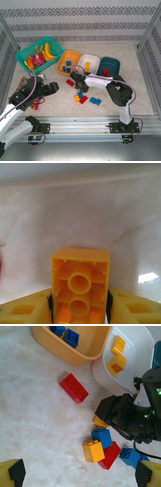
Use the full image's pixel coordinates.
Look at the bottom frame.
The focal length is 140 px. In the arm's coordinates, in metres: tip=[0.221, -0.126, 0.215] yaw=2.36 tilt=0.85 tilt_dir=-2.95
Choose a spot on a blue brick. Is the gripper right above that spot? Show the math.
Blue brick: at (102, 437)
Where the gripper would land: (20, 452)
Offset right in the picture ≈ 0.168 m
Offset up in the picture ≈ 0.033 m
Picture right, in the arm's axes = (cos(yaw), sin(yaw)) = (cos(2.36), sin(2.36)) = (-0.710, 0.704)
Picture up, in the arm's axes = (-sin(yaw), cos(yaw)) = (-0.704, -0.710)
Move = offset right × picture right + offset up × picture up = 0.168 × (-0.710, 0.704) + 0.033 × (-0.704, -0.710) = (-0.143, 0.095) m
Target = tip + move = (0.221, -0.126) + (-0.143, 0.095) = (0.078, -0.031) m
Distance to move = √((-0.143)² + 0.095²) = 0.172 m
Lined up (within 0.02 m)? 0.172 ≥ 0.02, so no
